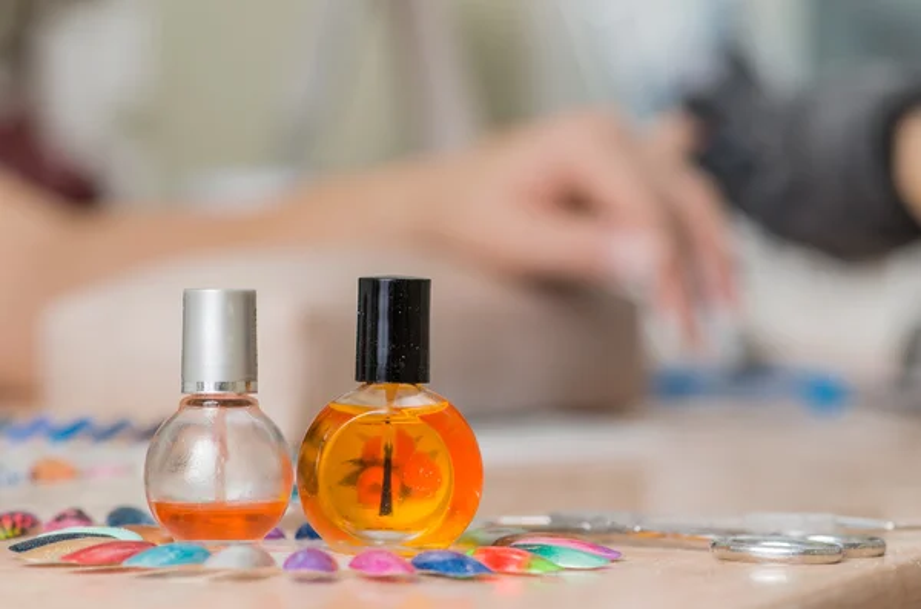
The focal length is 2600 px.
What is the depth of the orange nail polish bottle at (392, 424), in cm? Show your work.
Edges: (390, 275), (390, 548)
True size across the view ~ 6.9 cm
Apparent size = 548 - 275 = 273 px
Distance = focal length * true size / apparent size = 2600 * 6.9 / 273 = 65.7 cm
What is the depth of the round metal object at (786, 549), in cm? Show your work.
Edges: (710, 547), (844, 552)
True size across the view ~ 3.4 cm
Apparent size = sqrt((844 - 710)**2 + (552 - 547)**2) = 134 px
Distance = focal length * true size / apparent size = 2600 * 3.4 / 134 = 66.0 cm
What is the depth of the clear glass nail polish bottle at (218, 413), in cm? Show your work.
Edges: (218, 289), (218, 541)
True size across the view ~ 6.5 cm
Apparent size = 541 - 289 = 252 px
Distance = focal length * true size / apparent size = 2600 * 6.5 / 252 = 67.1 cm
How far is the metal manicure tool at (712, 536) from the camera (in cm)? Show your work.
Edges: (475, 528), (908, 528)
True size across the view ~ 12.0 cm
Apparent size = 908 - 475 = 433 px
Distance = focal length * true size / apparent size = 2600 * 12.0 / 433 = 72.1 cm
